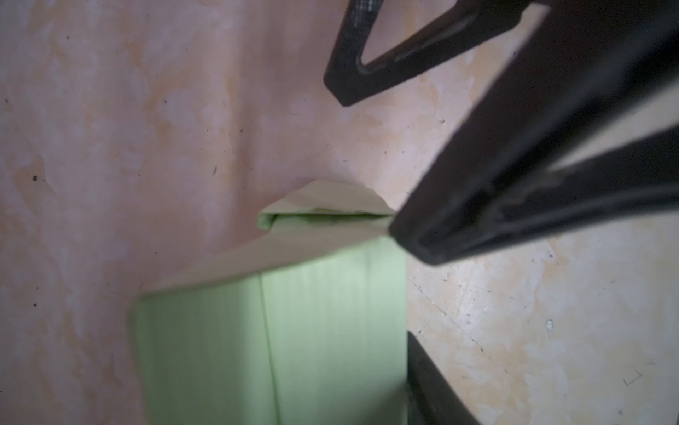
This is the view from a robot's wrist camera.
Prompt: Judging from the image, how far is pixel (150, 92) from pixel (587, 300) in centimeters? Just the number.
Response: 35.0

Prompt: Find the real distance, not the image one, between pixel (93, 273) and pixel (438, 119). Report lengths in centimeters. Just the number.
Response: 28.2

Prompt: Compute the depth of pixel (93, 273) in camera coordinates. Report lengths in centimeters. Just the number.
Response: 18.5

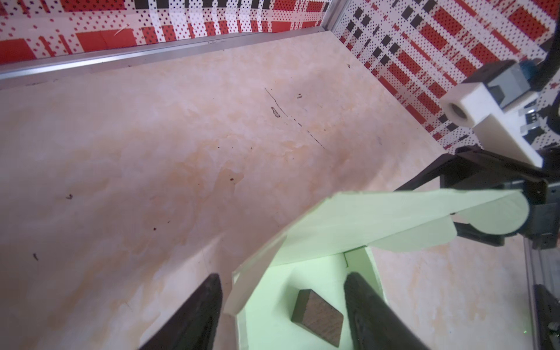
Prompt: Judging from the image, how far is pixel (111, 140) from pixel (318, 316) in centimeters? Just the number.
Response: 28.2

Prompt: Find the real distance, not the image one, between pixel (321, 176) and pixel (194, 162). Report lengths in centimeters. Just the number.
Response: 18.3

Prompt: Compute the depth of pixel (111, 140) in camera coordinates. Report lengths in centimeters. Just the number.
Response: 21.5

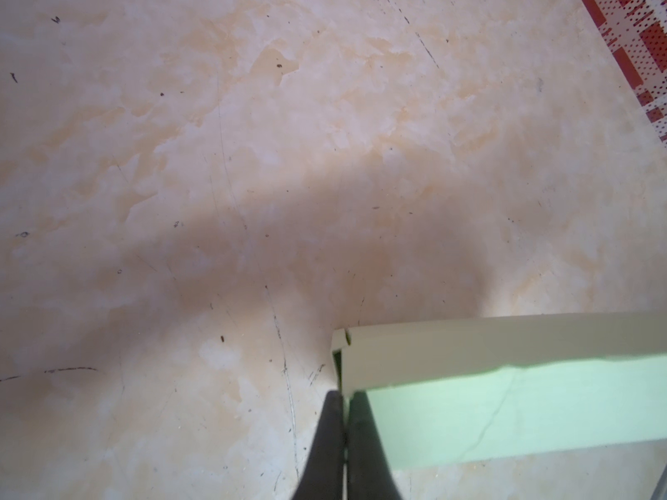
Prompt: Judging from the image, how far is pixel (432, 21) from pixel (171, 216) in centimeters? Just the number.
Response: 32.5

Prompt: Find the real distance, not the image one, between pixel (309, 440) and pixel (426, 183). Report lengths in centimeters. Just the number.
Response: 21.7

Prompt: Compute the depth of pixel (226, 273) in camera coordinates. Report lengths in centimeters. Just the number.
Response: 19.6

